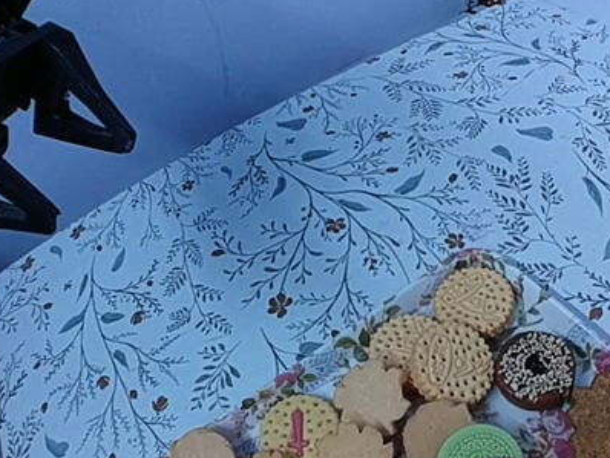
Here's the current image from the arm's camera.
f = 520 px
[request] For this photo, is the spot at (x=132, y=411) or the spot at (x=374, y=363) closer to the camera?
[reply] The spot at (x=374, y=363), it seems.
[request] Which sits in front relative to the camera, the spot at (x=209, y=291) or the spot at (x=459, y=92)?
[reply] Looks like the spot at (x=209, y=291).
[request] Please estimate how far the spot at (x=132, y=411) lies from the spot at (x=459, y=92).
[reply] ~38.4 cm
